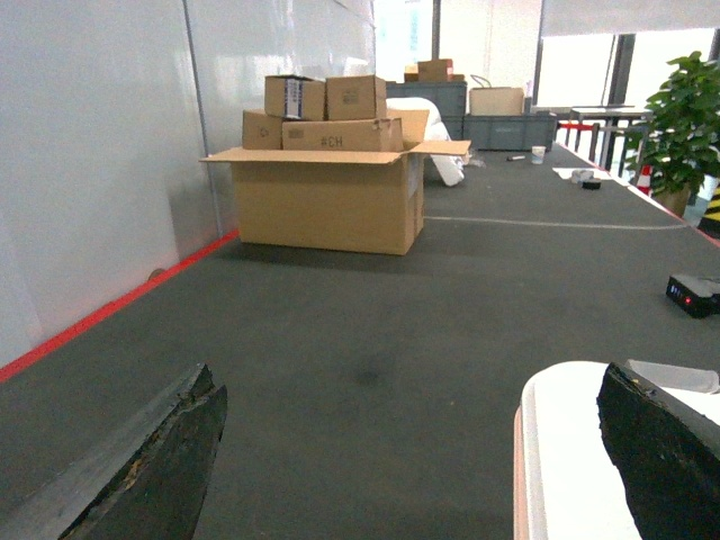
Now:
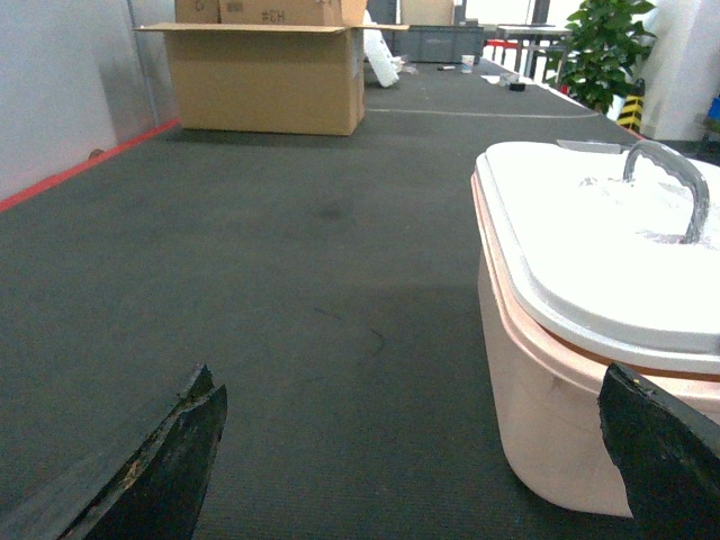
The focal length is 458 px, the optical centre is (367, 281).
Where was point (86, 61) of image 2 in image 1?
[155, 190]
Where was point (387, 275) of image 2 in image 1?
[418, 487]
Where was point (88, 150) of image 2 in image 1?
[149, 270]
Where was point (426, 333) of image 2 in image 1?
out of view
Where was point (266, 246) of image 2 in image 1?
[289, 424]
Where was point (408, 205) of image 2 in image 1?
[456, 365]
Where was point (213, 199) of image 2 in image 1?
[249, 345]
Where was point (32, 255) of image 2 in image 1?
[56, 420]
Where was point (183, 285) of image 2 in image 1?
hidden
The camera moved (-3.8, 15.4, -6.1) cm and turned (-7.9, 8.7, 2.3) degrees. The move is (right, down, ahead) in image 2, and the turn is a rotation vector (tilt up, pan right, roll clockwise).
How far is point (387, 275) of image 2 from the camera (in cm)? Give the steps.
Same point in image 1: (418, 487)
Lens distortion: small
Without the rotation = (418, 487) rotated by (7.9, -8.7, -2.3) degrees = (354, 413)
Shift in y = 413 - 275 = 138 px
Pixels from centre = 413 - 281 = 132 px
Depth = (focal length * move down - pixels from centre * move ahead) / shift = (458 * 15.4 - 132 * (-6.1)) / 138 = (7053.2 - (-805.2)) / 138 = 7858.4 / 138 = 56.9 cm
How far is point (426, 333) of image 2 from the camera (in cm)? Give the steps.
Same point in image 1: out of view, so can't triangulate
Depth ≈ 46.0 cm
